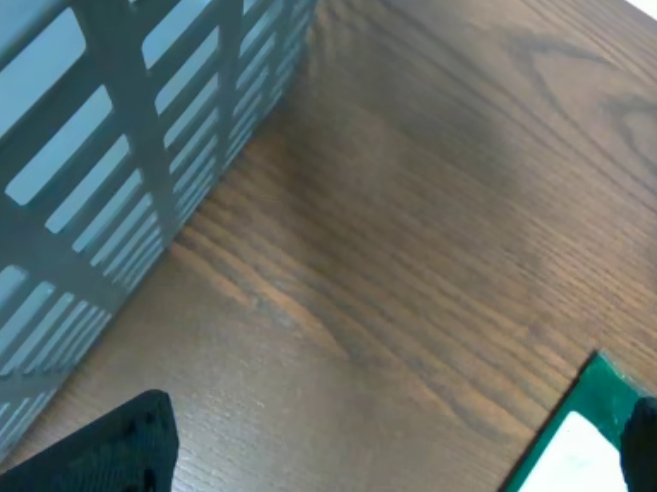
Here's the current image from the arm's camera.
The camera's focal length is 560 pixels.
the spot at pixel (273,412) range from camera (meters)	0.307
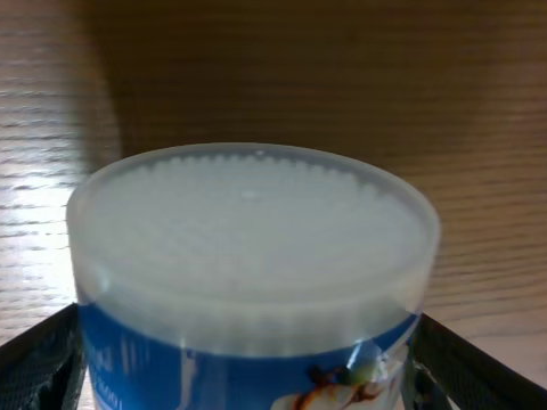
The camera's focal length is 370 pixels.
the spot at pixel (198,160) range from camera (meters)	0.114
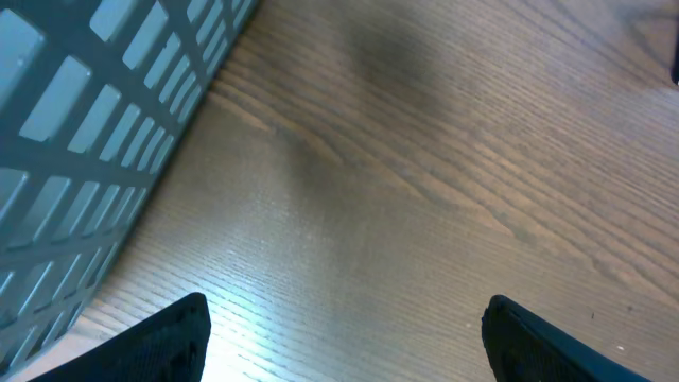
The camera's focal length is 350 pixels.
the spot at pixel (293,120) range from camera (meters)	0.280
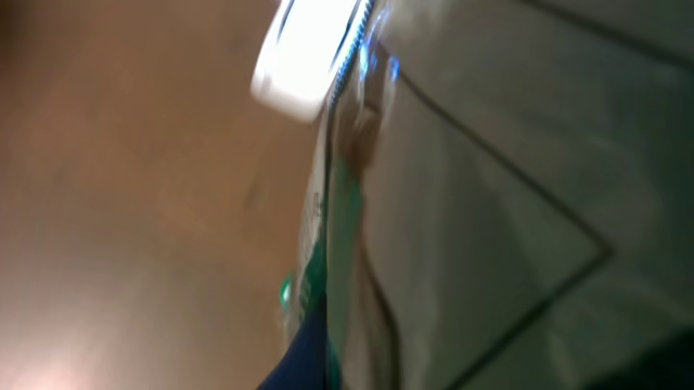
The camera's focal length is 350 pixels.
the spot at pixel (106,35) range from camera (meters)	0.395
